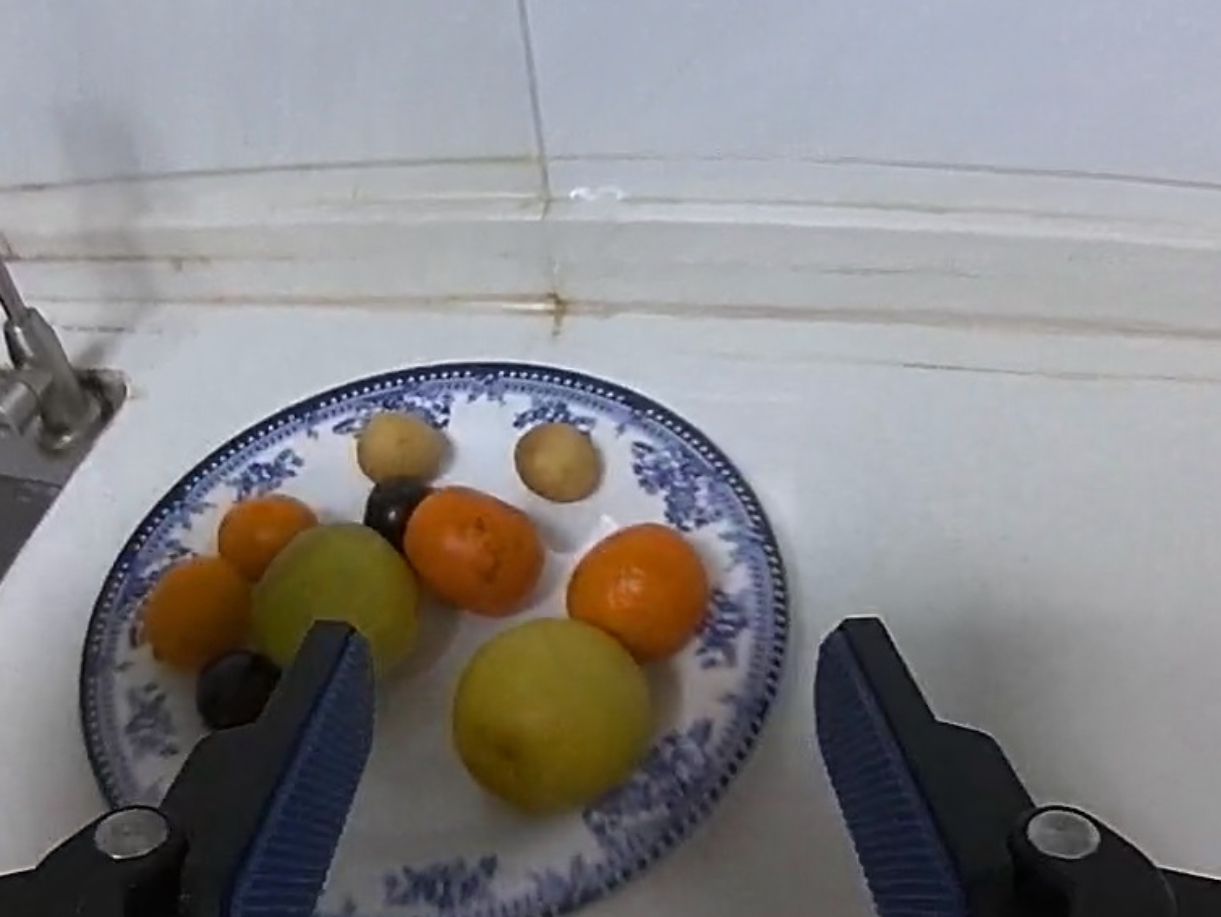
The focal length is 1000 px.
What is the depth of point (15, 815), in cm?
24.6
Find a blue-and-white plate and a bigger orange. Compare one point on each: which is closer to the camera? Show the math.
Blue-and-white plate: at (431, 869), depth: about 22.6 cm
Bigger orange: at (638, 584), depth: about 26.3 cm
Depths: 22.6 < 26.3
Closer to the camera: blue-and-white plate
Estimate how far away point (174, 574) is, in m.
0.286
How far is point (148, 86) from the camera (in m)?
0.404
